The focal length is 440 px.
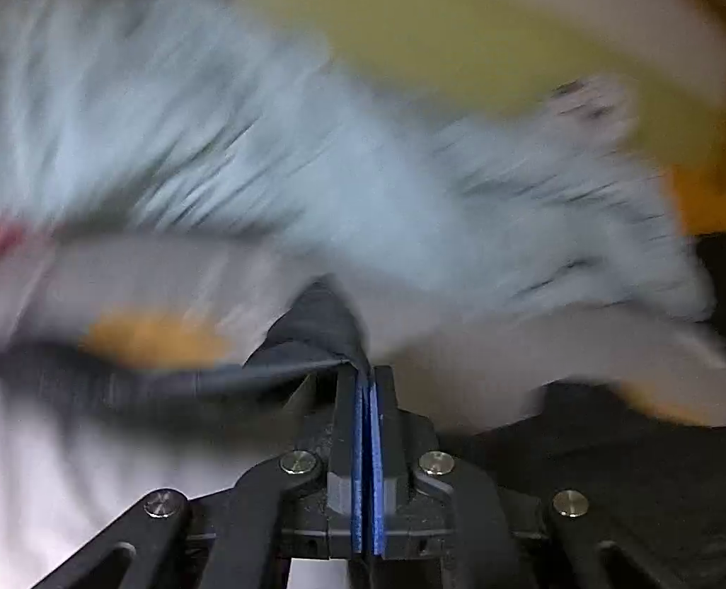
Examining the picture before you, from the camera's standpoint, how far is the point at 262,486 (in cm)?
7.5

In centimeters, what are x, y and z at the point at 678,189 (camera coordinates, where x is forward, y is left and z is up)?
(85.7, -79.0, 24.6)

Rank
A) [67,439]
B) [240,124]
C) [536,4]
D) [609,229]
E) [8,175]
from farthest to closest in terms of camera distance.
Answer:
[536,4], [609,229], [240,124], [8,175], [67,439]

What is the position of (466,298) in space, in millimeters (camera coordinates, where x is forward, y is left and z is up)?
(536, -129, -5)

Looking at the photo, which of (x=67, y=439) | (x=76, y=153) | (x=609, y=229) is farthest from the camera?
(x=609, y=229)

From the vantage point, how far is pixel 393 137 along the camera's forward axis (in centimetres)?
49.7

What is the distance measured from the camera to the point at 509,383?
44.9 cm

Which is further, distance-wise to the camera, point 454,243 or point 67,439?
point 454,243

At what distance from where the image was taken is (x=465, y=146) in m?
0.584

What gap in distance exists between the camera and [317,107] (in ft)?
1.611

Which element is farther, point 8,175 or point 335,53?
point 335,53

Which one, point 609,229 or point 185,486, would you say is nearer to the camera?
point 185,486

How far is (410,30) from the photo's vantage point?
0.781 metres

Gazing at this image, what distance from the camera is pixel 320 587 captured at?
0.679 ft

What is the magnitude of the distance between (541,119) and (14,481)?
3.292 feet

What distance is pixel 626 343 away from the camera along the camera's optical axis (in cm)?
60.2

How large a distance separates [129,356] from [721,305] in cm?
105.0

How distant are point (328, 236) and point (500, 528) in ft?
1.621

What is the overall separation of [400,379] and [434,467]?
0.338 m

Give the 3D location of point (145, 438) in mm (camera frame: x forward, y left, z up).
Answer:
(256, 145, -99)

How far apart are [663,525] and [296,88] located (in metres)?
0.595

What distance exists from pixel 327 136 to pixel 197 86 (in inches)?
6.76

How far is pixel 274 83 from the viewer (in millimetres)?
475
